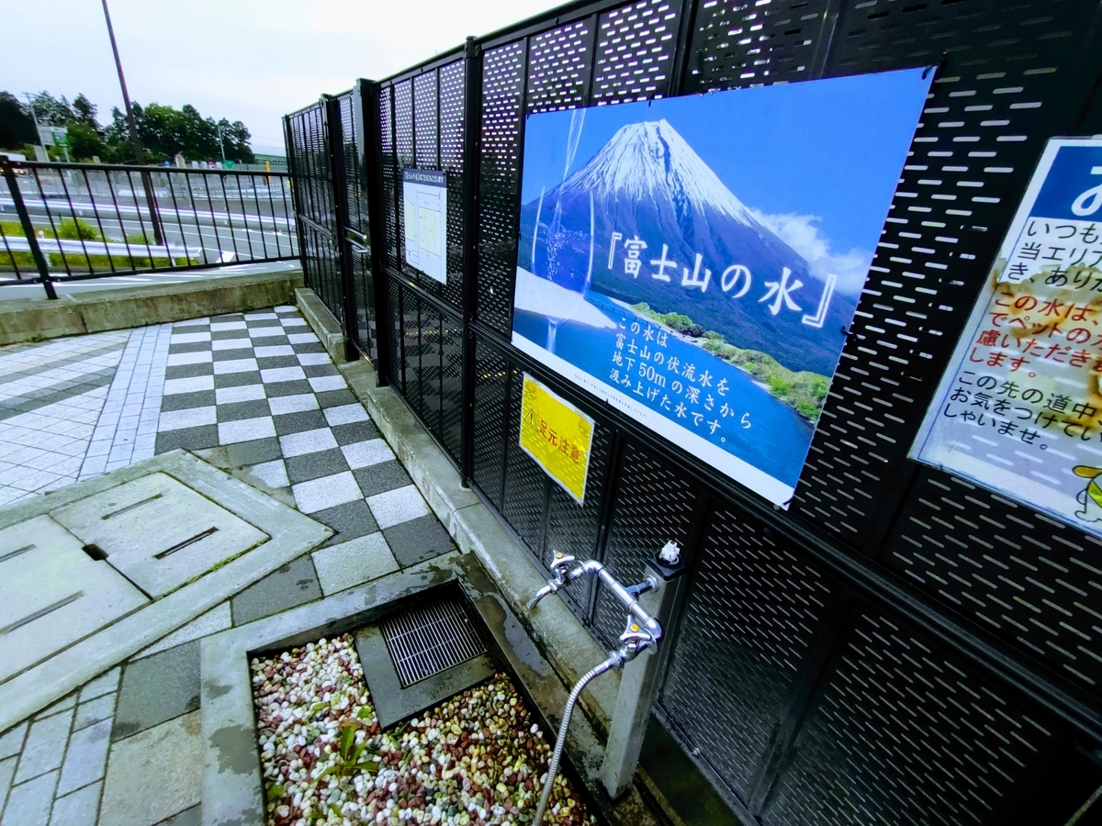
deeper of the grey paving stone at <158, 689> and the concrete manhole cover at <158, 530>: concrete manhole cover
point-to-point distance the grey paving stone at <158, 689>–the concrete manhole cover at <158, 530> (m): 0.5
